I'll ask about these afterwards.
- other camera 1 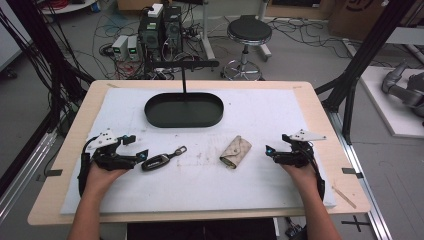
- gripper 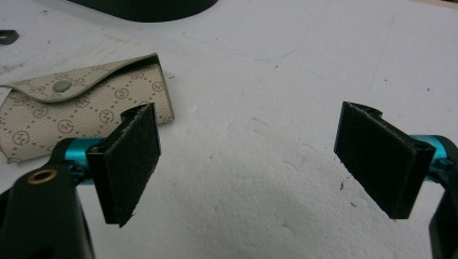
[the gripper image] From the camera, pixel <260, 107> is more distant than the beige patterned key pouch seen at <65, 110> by 3.2 cm.
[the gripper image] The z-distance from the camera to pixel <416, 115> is 16.6 cm.
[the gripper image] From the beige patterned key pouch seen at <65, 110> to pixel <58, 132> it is 1.4 cm.
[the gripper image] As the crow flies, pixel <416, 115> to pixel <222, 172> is 14.4 cm.
